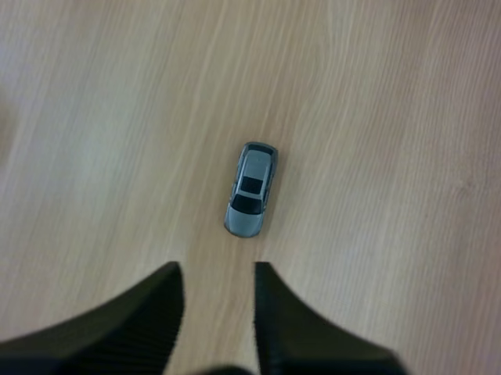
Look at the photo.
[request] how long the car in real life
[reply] approximately 67 millimeters
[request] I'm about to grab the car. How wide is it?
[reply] approximately 25 millimeters
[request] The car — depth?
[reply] approximately 207 millimeters
